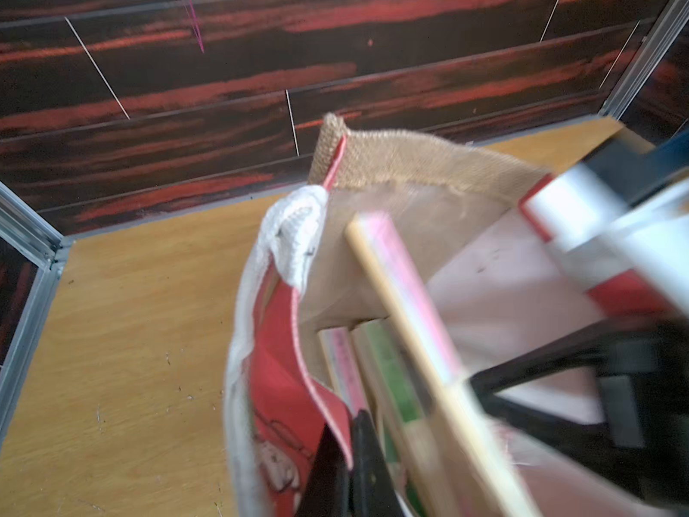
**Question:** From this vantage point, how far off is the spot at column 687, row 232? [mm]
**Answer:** 100mm

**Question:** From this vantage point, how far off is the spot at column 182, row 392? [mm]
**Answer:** 341mm

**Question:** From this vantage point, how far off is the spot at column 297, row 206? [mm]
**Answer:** 100mm

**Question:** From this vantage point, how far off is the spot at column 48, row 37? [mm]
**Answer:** 327mm

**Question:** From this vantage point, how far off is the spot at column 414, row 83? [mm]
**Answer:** 488mm

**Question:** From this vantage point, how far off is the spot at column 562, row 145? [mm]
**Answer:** 586mm

